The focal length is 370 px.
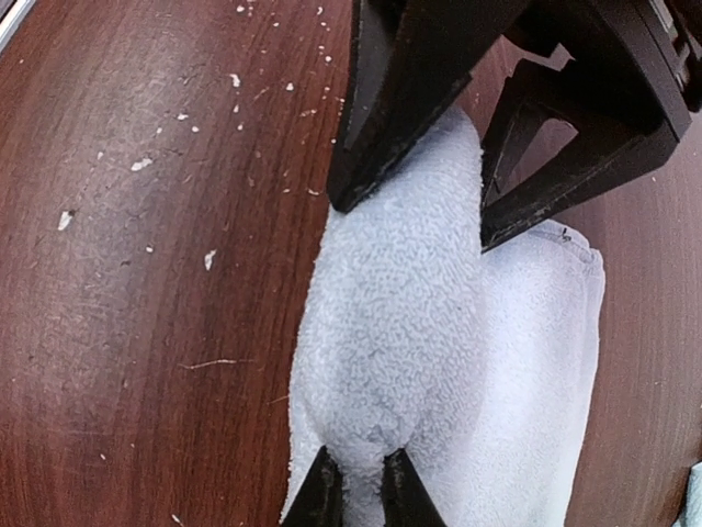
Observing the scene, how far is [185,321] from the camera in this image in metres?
0.107

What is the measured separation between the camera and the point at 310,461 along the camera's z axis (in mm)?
81

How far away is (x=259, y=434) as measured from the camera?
110 mm

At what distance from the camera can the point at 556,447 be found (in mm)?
144

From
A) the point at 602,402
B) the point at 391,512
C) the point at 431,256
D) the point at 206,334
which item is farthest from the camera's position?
the point at 602,402

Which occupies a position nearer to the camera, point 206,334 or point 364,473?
point 364,473

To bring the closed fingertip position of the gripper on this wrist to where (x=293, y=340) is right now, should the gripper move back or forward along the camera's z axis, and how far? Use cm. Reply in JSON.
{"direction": "forward", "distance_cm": 2.6}

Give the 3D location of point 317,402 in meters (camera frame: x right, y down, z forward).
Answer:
(-0.009, 0.033, 0.082)

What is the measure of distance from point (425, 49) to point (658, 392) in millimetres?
286

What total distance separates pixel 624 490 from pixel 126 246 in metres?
0.312

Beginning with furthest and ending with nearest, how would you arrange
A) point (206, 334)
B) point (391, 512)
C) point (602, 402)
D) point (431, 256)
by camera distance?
point (602, 402), point (206, 334), point (431, 256), point (391, 512)

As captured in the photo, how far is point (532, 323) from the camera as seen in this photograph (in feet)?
0.475

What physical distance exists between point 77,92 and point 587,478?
30.8 centimetres

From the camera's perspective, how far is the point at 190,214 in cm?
11.2

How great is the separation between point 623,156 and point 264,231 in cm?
11.2

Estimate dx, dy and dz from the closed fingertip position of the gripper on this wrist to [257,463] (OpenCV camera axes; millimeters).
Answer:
(-34, 12, 15)

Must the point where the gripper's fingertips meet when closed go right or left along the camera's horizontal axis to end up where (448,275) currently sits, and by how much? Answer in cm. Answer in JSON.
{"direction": "right", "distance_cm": 2.0}

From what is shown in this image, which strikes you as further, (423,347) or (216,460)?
(216,460)

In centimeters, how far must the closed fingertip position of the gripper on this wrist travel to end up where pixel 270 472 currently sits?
3.8

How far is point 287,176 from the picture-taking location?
0.126 meters

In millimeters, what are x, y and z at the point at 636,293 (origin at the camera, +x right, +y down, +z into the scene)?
(184, 21, 197)

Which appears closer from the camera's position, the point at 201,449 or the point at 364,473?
the point at 364,473

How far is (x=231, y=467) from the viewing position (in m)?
0.104

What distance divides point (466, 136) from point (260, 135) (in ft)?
0.233

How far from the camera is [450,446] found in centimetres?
8.6

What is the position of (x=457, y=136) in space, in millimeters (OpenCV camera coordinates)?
(28, -34, 96)

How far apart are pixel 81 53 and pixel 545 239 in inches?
8.40
